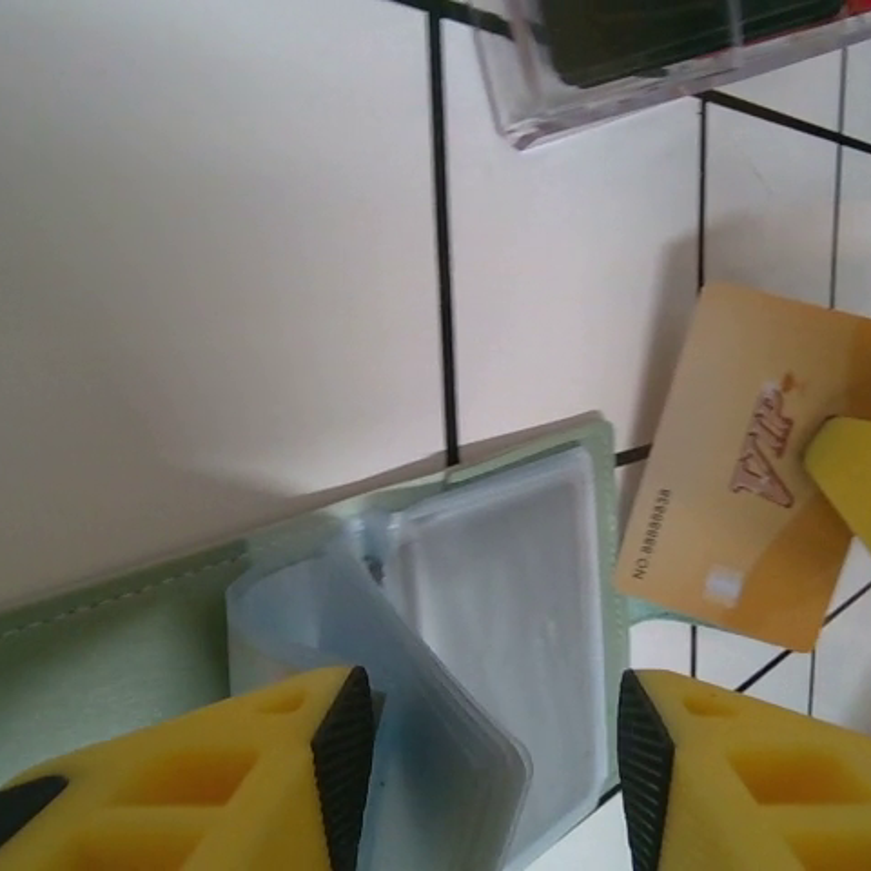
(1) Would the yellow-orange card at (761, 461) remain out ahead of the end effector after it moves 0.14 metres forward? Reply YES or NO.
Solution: NO
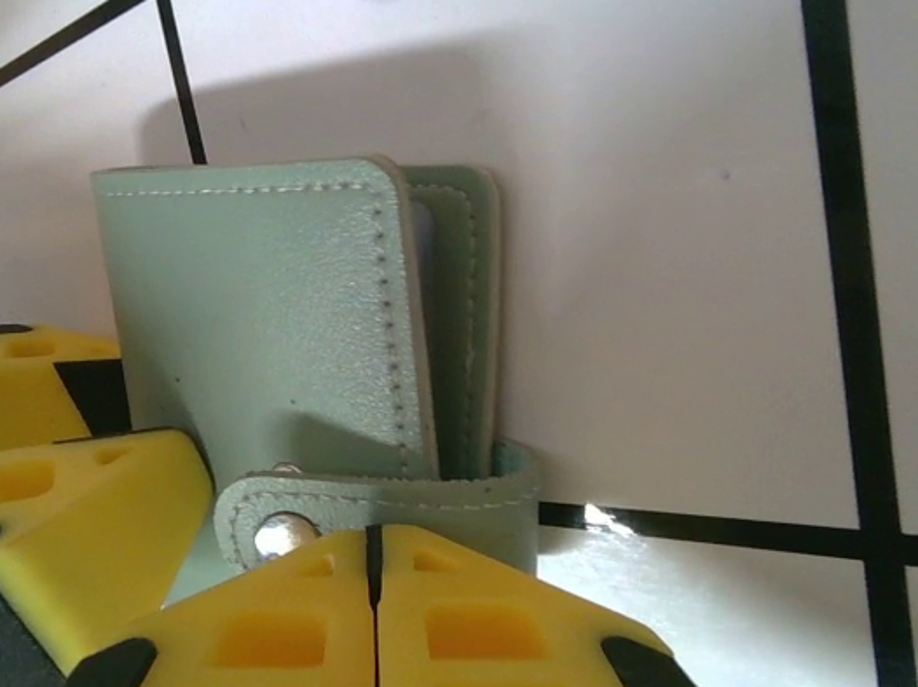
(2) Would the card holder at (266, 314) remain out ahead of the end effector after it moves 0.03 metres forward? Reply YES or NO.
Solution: NO
